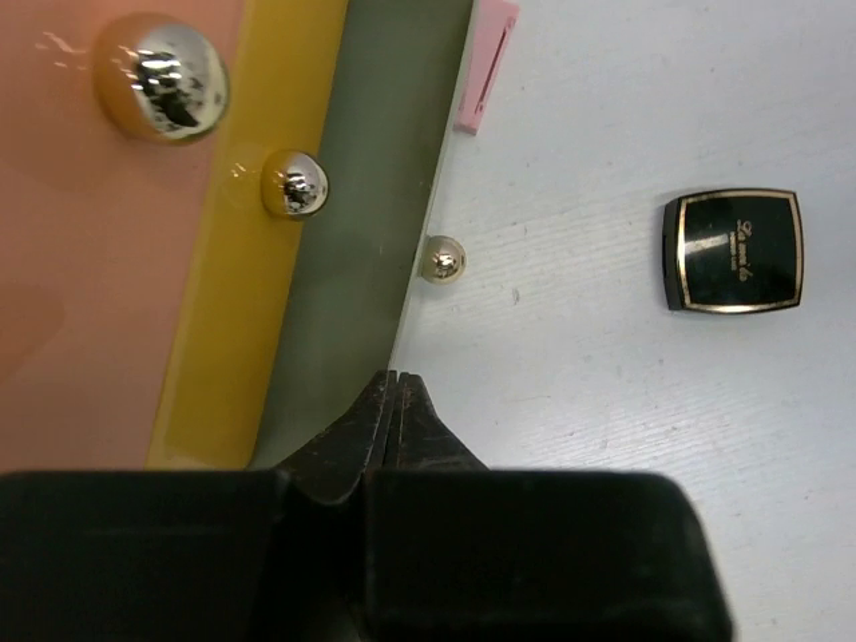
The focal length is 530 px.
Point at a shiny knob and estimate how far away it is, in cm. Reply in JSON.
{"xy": [442, 258], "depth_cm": 24.1}
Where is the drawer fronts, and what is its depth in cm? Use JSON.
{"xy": [363, 256], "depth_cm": 24.6}
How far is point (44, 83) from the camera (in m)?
0.09
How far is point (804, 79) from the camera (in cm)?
29.3
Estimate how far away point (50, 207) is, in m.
0.09
